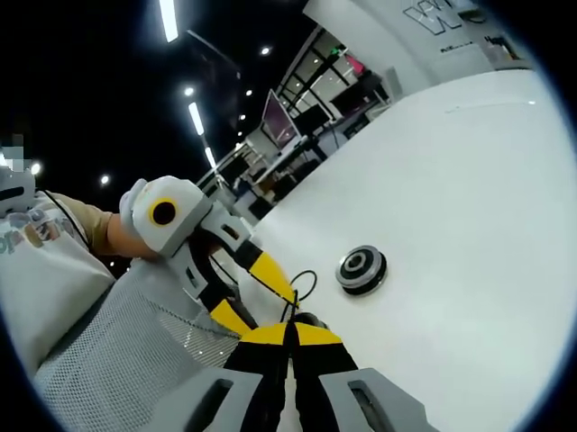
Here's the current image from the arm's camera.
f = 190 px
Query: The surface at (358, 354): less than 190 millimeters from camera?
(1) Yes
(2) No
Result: 1
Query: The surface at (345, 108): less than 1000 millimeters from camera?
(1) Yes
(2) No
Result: 2
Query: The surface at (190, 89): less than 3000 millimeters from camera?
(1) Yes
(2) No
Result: 1
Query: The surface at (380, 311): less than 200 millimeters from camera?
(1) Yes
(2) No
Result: 1
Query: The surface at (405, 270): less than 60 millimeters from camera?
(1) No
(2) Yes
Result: 1
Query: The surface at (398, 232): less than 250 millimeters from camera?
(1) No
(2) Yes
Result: 2
